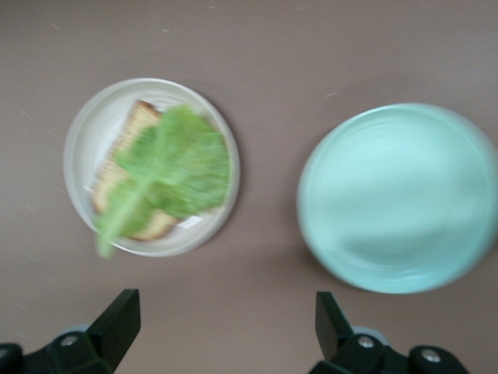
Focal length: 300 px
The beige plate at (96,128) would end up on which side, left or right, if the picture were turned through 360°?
Left
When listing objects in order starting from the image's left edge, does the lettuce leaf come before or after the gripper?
Before
